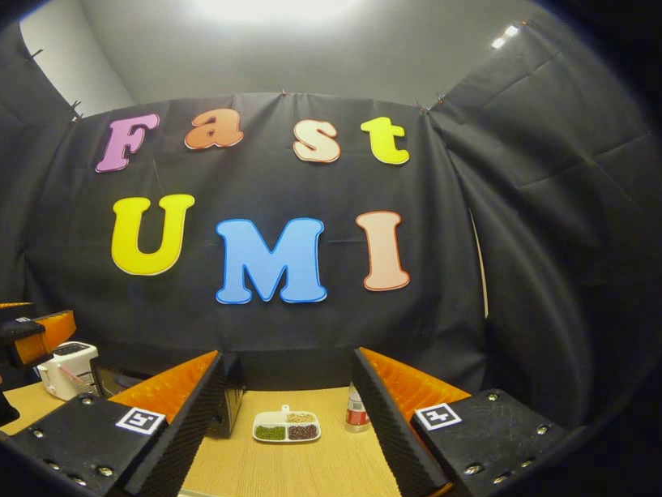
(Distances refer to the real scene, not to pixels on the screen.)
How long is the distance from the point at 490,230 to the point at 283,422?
3.142 feet

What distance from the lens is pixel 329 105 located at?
3.308ft

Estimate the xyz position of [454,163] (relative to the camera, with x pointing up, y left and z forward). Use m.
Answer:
(0.409, -0.554, 0.994)

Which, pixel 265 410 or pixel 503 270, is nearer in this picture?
pixel 265 410

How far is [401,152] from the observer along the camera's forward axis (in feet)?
3.297

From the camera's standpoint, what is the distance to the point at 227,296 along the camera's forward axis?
0.712 metres

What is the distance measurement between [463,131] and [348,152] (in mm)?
543

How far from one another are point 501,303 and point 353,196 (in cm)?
70.5

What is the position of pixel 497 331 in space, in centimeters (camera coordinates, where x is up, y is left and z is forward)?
(-33.8, -63.4, 77.9)

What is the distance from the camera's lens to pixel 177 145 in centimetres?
79.2

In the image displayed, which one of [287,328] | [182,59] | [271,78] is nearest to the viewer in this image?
[287,328]

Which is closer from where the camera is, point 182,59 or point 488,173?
point 488,173

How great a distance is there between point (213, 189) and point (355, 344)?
742 mm

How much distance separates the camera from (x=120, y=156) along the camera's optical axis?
2.362 ft

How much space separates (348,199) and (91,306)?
1.011 m

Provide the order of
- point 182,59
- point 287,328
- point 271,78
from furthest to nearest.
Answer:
point 271,78 > point 182,59 > point 287,328

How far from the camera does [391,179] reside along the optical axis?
95.2 cm

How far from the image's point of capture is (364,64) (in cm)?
187.0

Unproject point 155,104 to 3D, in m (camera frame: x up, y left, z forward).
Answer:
(0.790, 0.785, 0.837)

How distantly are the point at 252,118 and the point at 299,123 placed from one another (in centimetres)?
19.4

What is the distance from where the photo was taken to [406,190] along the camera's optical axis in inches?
37.53

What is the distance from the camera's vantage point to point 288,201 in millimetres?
831
